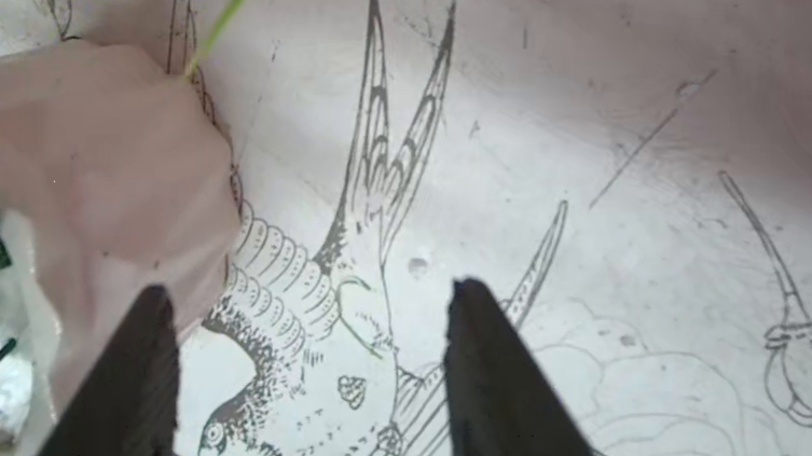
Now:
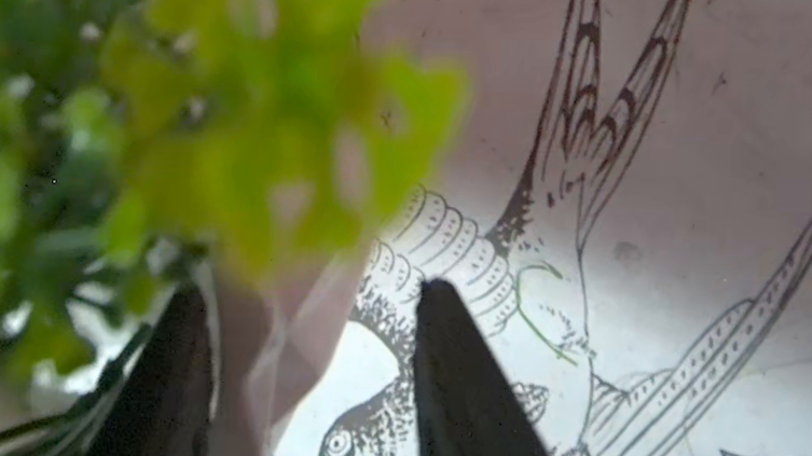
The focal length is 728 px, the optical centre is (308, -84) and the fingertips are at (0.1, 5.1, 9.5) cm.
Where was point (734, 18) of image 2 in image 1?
[483, 77]
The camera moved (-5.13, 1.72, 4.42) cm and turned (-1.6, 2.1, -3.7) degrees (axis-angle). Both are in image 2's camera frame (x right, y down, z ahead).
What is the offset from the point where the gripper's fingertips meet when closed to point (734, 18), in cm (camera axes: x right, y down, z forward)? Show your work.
Same point in image 1: (483, 77)
Lens distortion: small
With the camera's turn undone = (483, 77) rotated by (1.6, -2.1, 3.7) degrees = (444, 65)
Shift in x = 444 - 734 = -290 px
Pixels from centre = 444 - 308 = 136 px
Depth = (focal length * move right - pixels from centre * move ahead) / shift = (728 * (-5.13) - 136 * 4.42) / (-290) = (-3734.64 - 601.12) / (-290) = -4335.76 / (-290) = 15.0 cm
Right of the camera = (x - centre x) * depth / focal length = (734 - 308) * 15.0 / 728 = 8.8 cm
Down from the camera = (y - centre y) * depth / focal length = (18 - (-84)) * 15.0 / 728 = 2.1 cm
From the fingertips = (right, down, depth) - fingertips = (8.8, 2.1, 15.0) - (0.1, 5.1, 9.5) = (8.7, -3.0, 5.5) cm
Would the fingertips close on that exact spot? no
